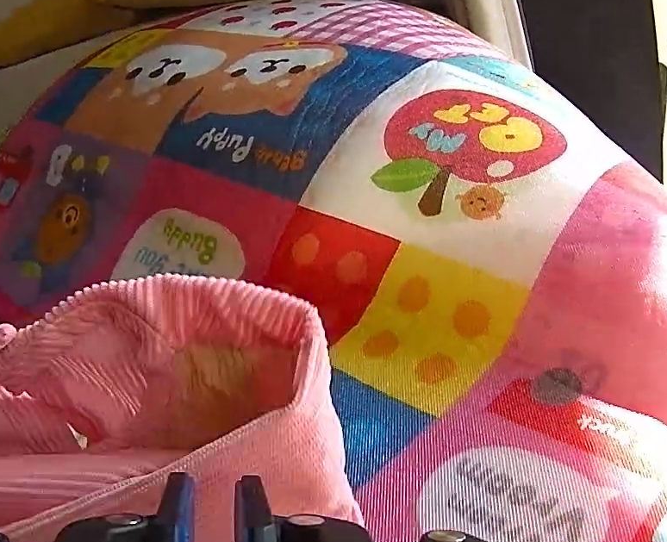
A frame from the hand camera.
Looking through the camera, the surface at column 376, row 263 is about 415 millimeters away.
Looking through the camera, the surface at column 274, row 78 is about 569 millimeters away.
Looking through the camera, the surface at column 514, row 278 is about 361 millimeters away.
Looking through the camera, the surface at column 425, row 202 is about 413 millimeters away.
